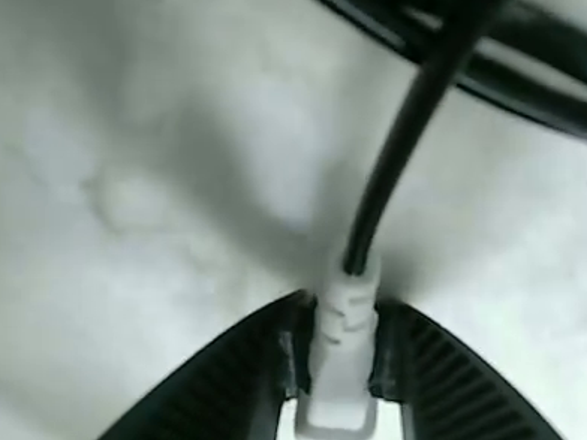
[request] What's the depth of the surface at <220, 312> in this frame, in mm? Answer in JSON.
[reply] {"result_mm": 138}
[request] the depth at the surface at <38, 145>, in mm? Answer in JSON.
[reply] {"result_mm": 113}
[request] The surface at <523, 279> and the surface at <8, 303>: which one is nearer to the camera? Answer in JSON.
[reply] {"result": "surface at <523, 279>"}
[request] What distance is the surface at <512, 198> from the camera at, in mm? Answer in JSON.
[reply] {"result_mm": 92}
